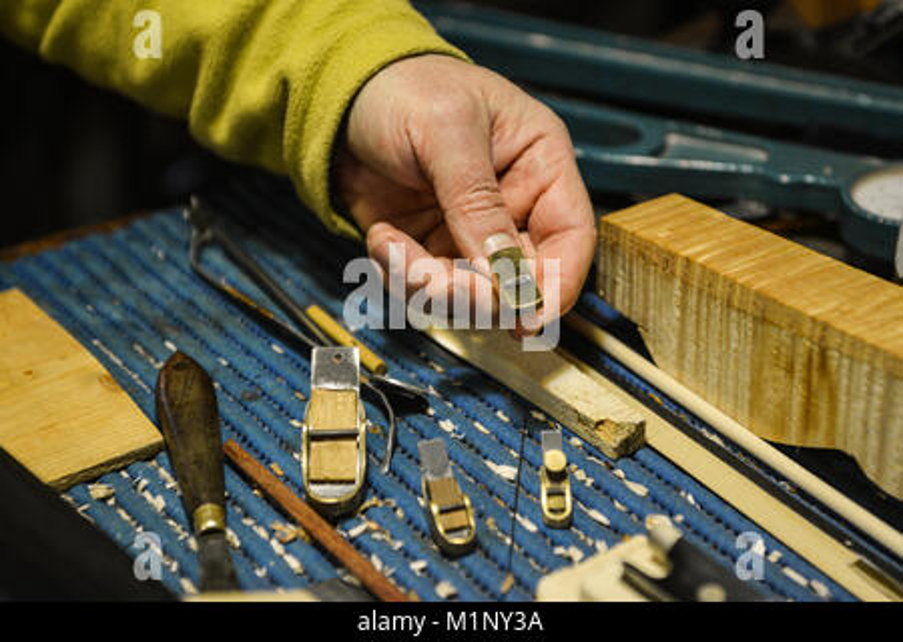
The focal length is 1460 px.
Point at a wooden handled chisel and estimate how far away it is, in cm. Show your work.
Pixel: (197, 462)
Endpoints: (177, 354), (219, 590)
Apparent size = sqrt((219 - 177)**2 + (590 - 354)**2) = 240 px
Actual size ~ 12.3 cm
Depth = focal length * actual size / apparent size = 1460 * 12.3 / 240 = 74.8 cm
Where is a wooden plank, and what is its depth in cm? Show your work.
Pixel: (550, 388)
Endpoints: (434, 328), (643, 442)
Apparent size = sqrt((643 - 434)**2 + (442 - 328)**2) = 238 px
Actual size ~ 12.9 cm
Depth = focal length * actual size / apparent size = 1460 * 12.9 / 238 = 79.1 cm
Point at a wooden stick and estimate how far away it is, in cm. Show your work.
Pixel: (314, 524)
Endpoints: (225, 444), (408, 600)
Apparent size = sqrt((408 - 225)**2 + (600 - 444)**2) = 240 px
Actual size ~ 11.8 cm
Depth = focal length * actual size / apparent size = 1460 * 11.8 / 240 = 71.8 cm
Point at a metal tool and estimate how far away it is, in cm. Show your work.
Pixel: (297, 315)
Endpoints: (187, 217), (418, 408)
Apparent size = sqrt((418 - 187)**2 + (408 - 217)**2) = 300 px
Actual size ~ 17.5 cm
Depth = focal length * actual size / apparent size = 1460 * 17.5 / 300 = 85.2 cm
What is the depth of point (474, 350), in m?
0.831
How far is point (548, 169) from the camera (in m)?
0.843
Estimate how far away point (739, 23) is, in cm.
112.5
